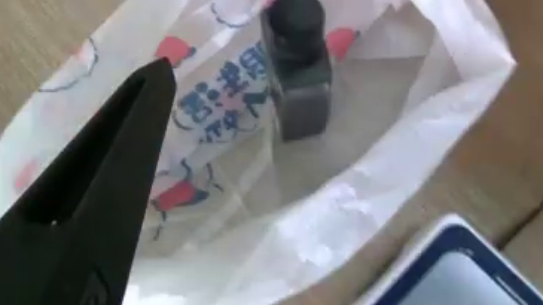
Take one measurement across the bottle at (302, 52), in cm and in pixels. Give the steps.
Actual size ≈ 3.8 cm
Opposite edges: (268, 57), (327, 49)
Size in pixels = √((327 - 268)² + (57 - 49)²) = 60 px
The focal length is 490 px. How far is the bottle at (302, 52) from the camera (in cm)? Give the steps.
Depth = focal length × actual size / size in pixels = 490 × 3.8 / 60 = 31.0 cm
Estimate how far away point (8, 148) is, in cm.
28.1
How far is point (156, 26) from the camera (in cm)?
36.2
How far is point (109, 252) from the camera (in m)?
0.085
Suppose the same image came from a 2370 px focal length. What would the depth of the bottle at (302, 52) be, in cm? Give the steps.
Depth = focal length × actual size / size in pixels = 2370 × 3.8 / 60 = 150.1 cm
